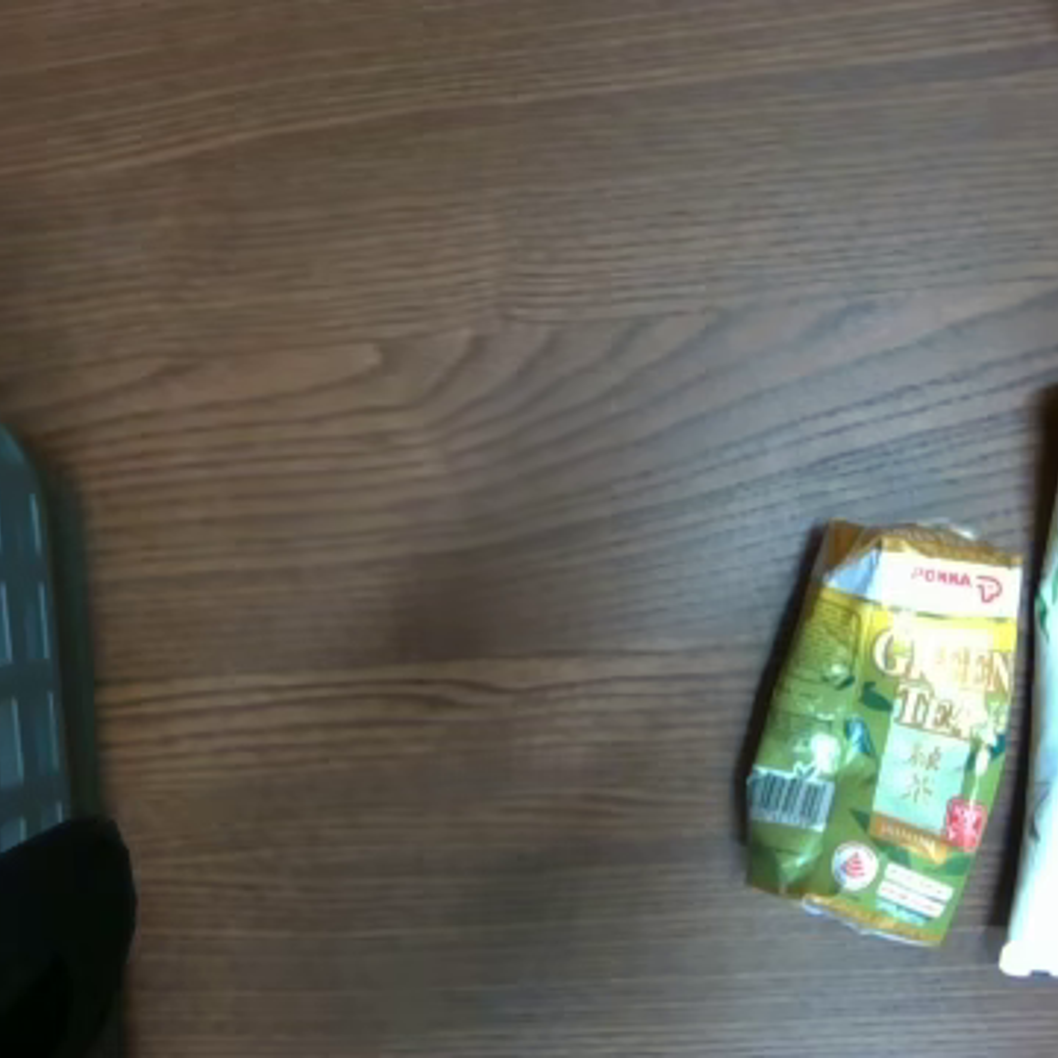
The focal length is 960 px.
Robot gripper fingers open to 4 cm: is the green packet narrow enough to fit between them?
[A] Yes
[B] No

B

Horizontally speaking, does the green packet need to move left or right to be in the middle of the image?
[A] left
[B] right

A

